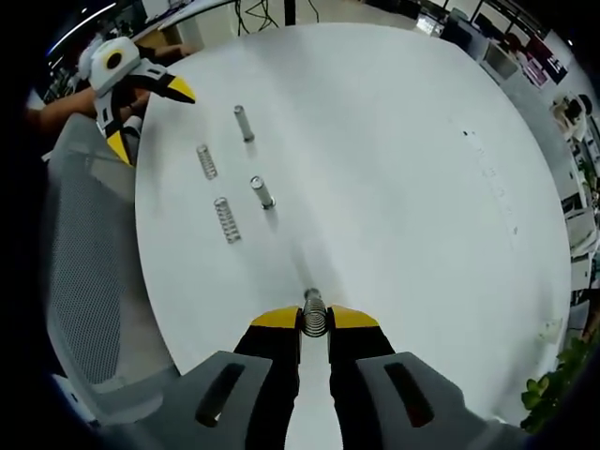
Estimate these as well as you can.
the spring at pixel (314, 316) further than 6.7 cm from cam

yes

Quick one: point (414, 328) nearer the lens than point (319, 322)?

no

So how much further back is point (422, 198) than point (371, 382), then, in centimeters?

18.6 cm

